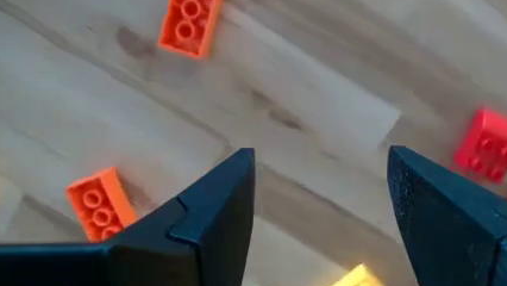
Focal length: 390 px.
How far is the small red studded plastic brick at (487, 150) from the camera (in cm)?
30.0
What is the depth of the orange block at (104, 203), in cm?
28.3
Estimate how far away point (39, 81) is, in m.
0.299
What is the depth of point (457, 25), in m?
0.286
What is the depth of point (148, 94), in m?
0.298
